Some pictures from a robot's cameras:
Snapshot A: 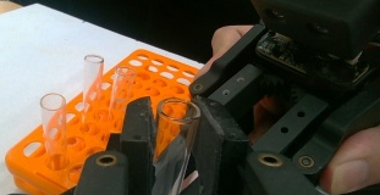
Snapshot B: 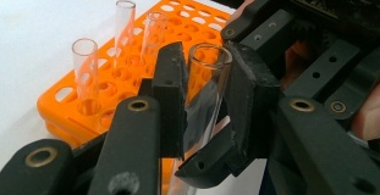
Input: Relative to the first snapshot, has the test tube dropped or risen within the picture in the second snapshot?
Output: Risen
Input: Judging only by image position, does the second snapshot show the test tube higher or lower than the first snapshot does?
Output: Higher
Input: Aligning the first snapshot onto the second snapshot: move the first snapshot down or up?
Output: Up
